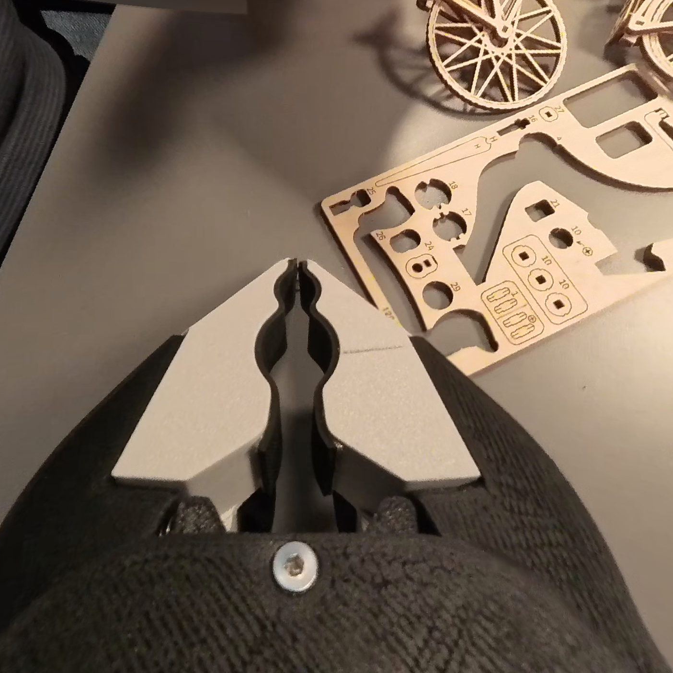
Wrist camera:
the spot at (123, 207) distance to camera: 0.159 m.
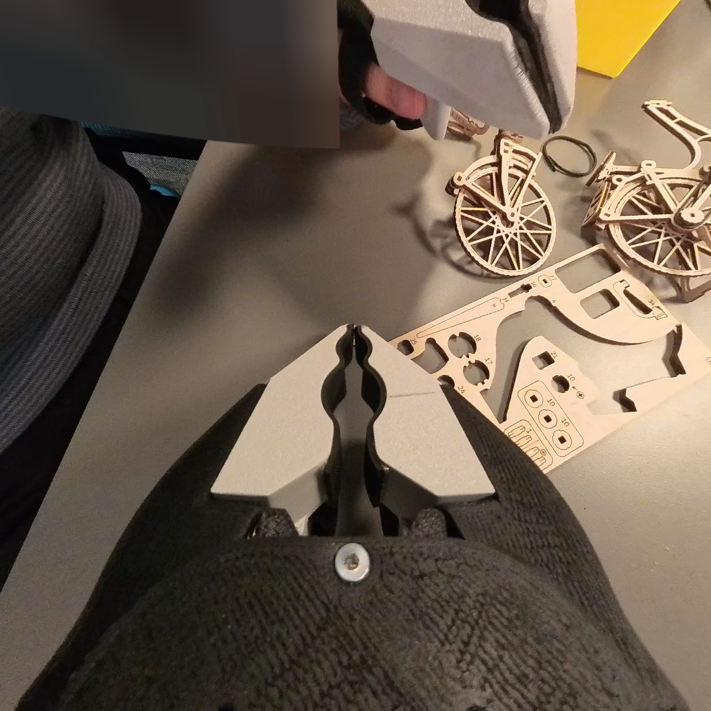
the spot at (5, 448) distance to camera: 0.178 m.
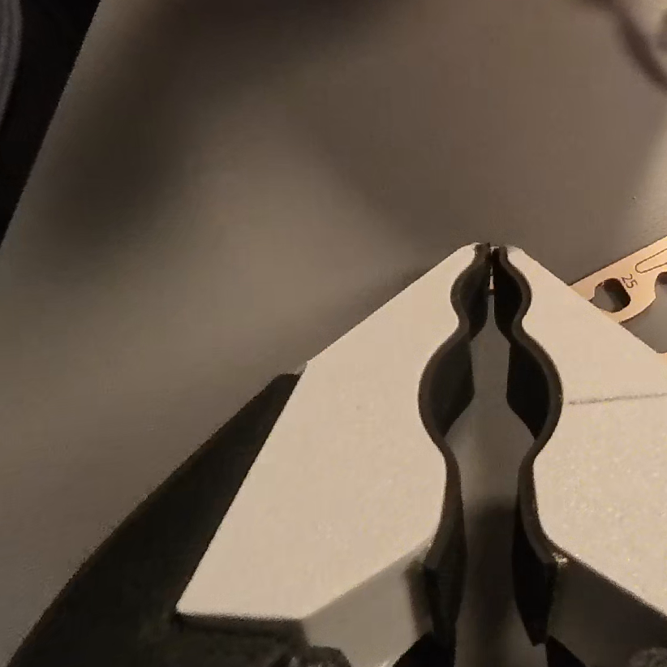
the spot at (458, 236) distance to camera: 0.160 m.
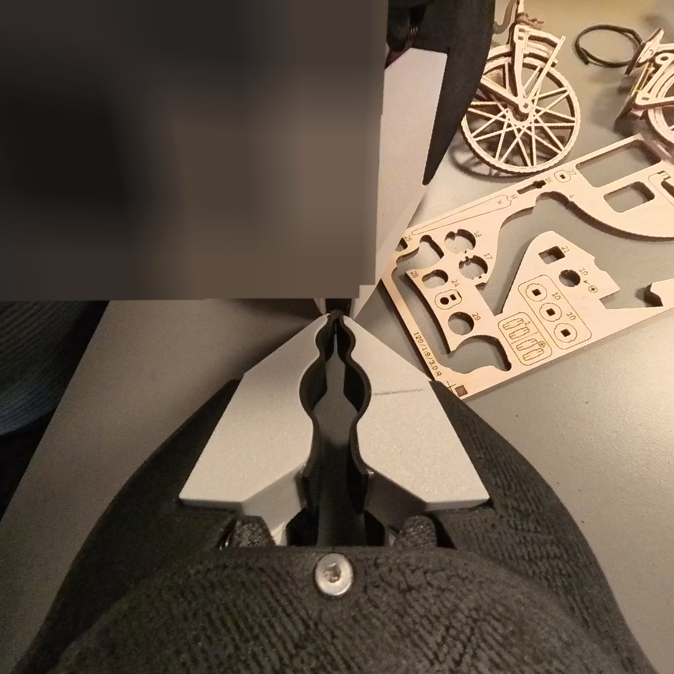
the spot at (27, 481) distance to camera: 0.147 m.
